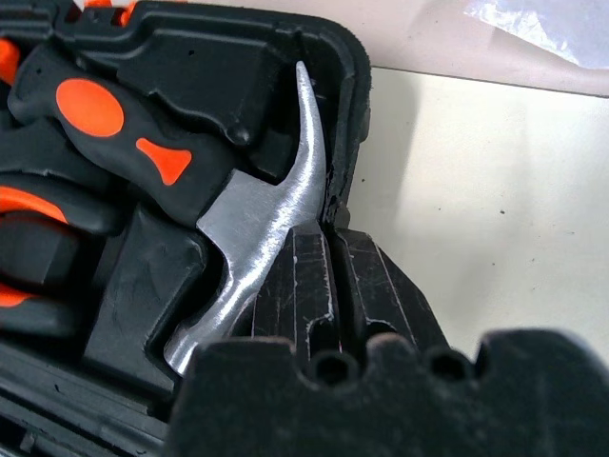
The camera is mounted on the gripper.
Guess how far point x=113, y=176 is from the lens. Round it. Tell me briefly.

Approximately 5 inches.

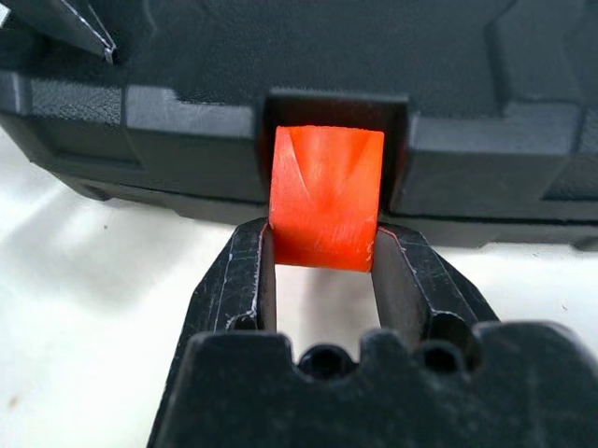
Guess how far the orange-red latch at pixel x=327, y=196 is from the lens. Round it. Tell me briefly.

Approximately 4 inches.

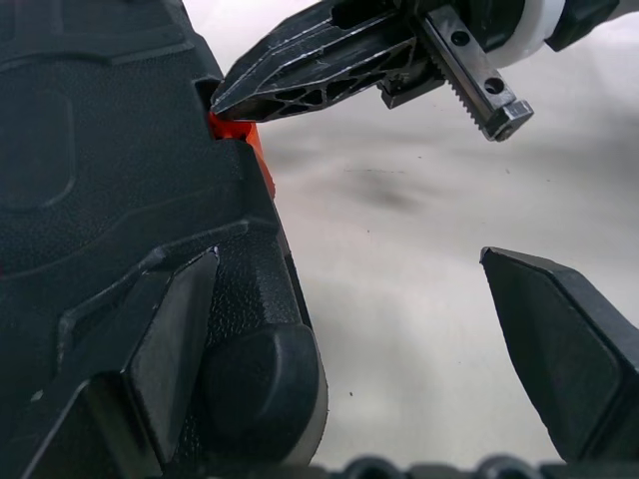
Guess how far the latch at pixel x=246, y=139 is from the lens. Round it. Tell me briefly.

Approximately 6 inches.

